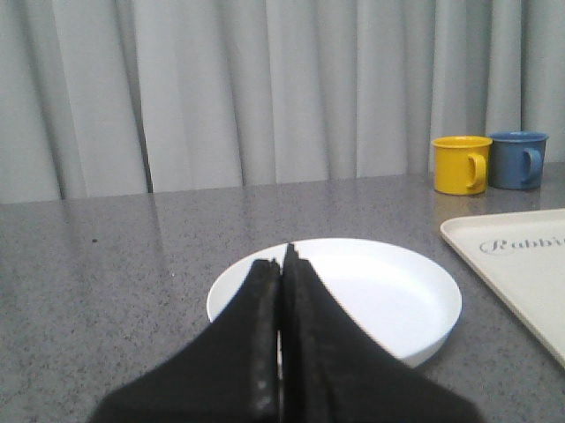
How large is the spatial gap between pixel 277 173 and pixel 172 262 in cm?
32.2

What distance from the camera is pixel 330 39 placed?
69.1cm

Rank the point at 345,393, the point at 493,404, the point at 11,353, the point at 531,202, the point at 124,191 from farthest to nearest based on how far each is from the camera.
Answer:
the point at 124,191 > the point at 531,202 > the point at 11,353 > the point at 493,404 > the point at 345,393

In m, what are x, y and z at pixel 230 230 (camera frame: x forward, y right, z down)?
(0.533, -0.065, 0.048)

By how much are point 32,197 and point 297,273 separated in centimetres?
76.1

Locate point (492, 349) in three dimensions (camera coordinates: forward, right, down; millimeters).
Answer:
(282, 135, 102)

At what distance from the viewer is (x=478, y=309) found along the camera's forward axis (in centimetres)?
32.9

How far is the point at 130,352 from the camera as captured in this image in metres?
0.307

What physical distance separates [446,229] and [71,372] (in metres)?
0.366

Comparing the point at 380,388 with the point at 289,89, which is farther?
the point at 289,89

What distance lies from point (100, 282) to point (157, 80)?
37.5cm

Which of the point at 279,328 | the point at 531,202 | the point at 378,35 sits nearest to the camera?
the point at 279,328

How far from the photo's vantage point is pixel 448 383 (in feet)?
0.838

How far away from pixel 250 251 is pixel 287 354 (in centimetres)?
37.2

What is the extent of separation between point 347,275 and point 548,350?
0.163m

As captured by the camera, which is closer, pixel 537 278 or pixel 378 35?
pixel 537 278

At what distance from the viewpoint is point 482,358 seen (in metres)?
0.275

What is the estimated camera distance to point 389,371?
6.8cm

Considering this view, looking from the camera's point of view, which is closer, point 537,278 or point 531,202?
point 537,278

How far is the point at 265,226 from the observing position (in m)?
0.538

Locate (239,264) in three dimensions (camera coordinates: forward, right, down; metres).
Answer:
(0.384, -0.039, 0.065)

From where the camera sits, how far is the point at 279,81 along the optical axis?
0.690 meters

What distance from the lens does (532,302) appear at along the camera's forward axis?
0.325 meters
